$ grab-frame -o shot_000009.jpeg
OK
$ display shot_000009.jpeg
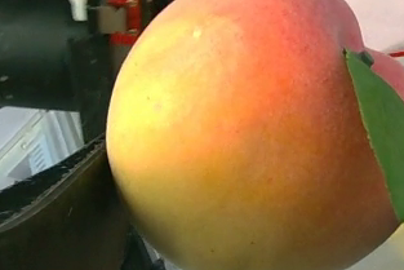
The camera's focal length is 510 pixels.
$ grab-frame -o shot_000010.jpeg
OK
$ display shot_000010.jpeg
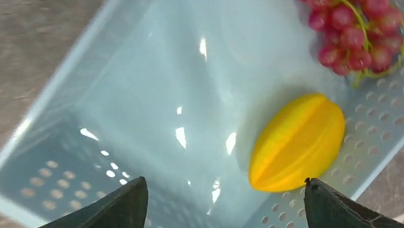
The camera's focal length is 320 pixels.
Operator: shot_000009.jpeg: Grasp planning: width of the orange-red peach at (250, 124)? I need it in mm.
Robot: 61 millimeters
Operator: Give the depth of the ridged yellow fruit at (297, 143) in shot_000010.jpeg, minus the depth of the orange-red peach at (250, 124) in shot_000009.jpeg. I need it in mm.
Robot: 162 millimeters
